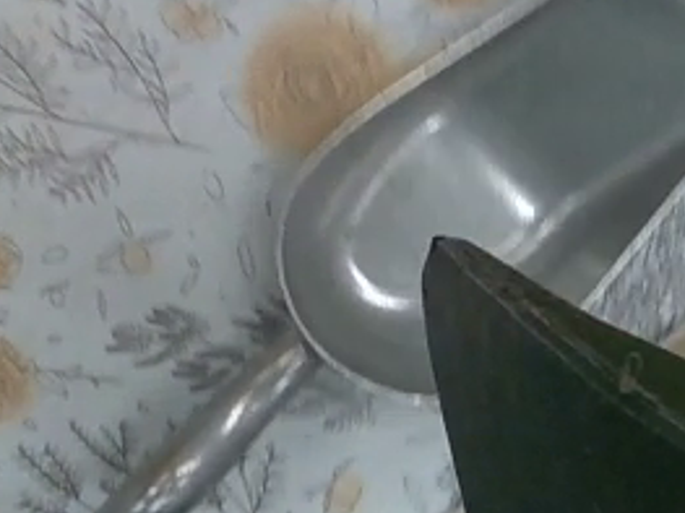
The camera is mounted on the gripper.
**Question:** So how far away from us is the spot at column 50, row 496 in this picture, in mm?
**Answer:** 333

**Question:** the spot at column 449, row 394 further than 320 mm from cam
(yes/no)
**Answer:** No.

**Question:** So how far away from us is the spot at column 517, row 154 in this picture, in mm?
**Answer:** 319

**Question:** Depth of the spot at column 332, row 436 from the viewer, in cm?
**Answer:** 33.6

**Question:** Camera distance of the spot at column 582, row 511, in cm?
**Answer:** 10.2

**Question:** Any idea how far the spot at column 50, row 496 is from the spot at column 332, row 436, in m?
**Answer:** 0.093

